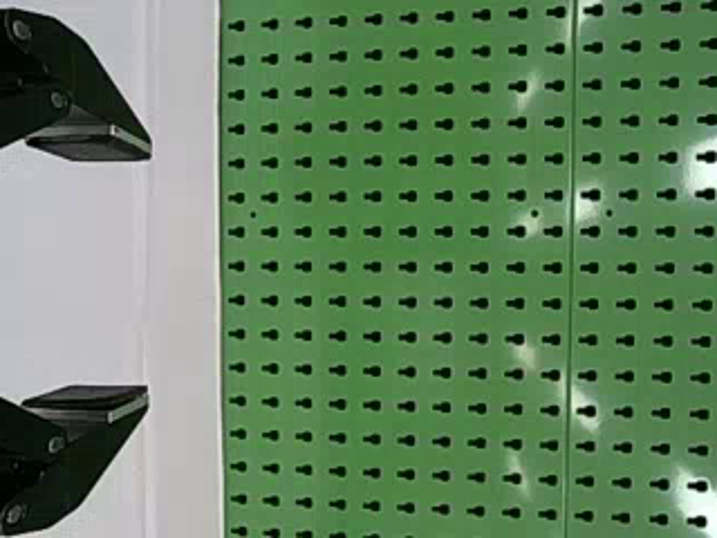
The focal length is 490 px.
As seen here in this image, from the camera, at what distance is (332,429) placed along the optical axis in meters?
0.70

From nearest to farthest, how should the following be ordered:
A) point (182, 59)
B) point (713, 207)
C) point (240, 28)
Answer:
1. point (182, 59)
2. point (713, 207)
3. point (240, 28)

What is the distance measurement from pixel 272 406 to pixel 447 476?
27.1 cm

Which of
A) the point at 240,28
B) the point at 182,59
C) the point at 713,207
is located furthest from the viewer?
the point at 240,28

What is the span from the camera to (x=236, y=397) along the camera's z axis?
28.11 inches

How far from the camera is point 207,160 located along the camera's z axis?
2.175ft

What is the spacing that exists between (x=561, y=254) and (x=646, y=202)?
0.13 metres

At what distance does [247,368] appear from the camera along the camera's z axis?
71.1 centimetres

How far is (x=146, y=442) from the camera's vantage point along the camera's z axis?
51.3 centimetres

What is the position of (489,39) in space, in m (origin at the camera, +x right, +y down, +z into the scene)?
(0.180, -0.317, 0.666)

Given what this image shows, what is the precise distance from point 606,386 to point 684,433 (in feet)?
0.40

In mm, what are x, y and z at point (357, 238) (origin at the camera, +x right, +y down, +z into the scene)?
(-2, -43, 691)

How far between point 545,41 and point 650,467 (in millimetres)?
600

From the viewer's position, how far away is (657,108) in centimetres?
64.6

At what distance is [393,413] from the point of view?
69.0cm

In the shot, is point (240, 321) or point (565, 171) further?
point (240, 321)

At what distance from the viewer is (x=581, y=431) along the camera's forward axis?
26.06 inches

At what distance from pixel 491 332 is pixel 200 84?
0.52 meters

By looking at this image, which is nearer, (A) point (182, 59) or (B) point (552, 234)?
(A) point (182, 59)

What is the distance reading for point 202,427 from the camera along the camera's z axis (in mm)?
653

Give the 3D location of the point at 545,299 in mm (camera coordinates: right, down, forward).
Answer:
(258, 42, 666)

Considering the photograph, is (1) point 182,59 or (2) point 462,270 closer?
(1) point 182,59

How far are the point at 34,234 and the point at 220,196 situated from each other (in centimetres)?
35.2
